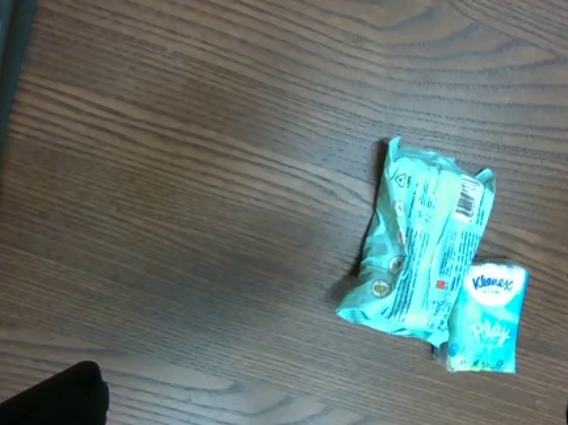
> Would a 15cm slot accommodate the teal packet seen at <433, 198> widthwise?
yes
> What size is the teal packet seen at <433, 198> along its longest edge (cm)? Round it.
12
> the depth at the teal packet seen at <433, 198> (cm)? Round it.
27
